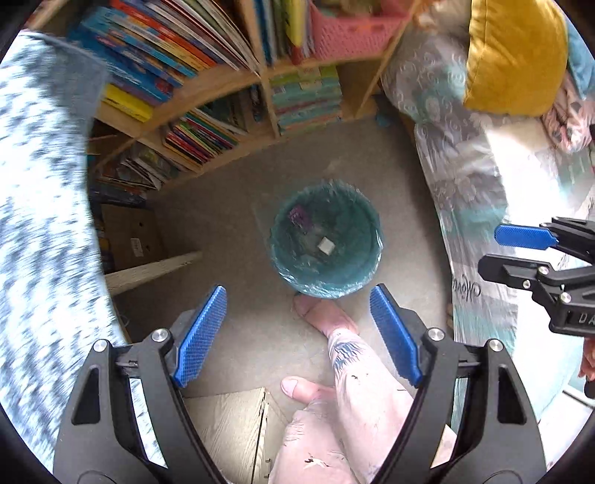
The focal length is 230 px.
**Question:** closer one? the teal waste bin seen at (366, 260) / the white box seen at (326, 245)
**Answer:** the teal waste bin

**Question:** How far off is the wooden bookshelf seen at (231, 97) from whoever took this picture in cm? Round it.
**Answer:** about 66 cm

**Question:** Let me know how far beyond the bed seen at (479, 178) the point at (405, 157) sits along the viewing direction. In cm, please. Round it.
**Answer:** about 36 cm

